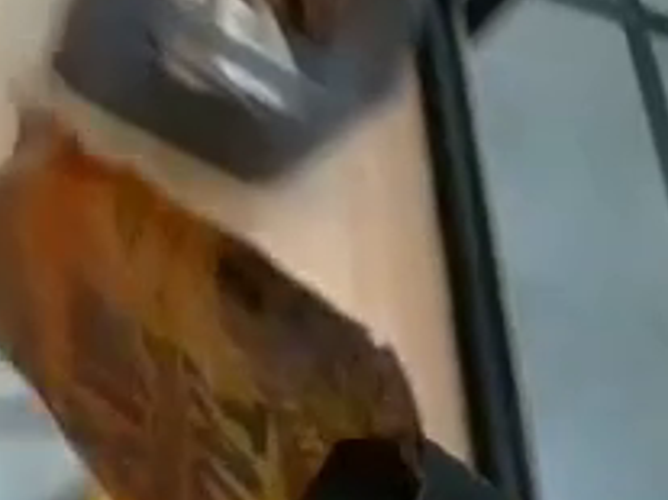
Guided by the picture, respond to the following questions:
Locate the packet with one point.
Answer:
(311, 453)

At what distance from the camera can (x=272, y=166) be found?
1.542ft

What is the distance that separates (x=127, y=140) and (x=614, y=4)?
6.913ft

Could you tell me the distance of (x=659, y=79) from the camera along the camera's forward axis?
2340mm

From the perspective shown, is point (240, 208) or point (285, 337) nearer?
point (285, 337)

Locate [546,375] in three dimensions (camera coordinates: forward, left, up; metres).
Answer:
(1.760, -0.351, -0.211)

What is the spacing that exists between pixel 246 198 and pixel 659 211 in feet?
5.827

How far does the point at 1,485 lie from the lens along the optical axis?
0.356 meters

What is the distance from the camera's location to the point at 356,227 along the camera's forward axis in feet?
1.638

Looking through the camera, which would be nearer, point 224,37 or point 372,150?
point 224,37

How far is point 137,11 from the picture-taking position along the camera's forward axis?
15.95 inches

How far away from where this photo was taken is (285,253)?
470mm

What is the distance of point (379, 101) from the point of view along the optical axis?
18.76 inches

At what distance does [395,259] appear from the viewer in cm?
50.1

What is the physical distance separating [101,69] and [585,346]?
59.74 inches

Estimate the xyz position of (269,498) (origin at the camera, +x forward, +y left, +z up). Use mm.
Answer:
(114, 7, -27)

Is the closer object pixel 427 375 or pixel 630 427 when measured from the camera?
pixel 427 375

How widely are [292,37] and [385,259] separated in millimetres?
113
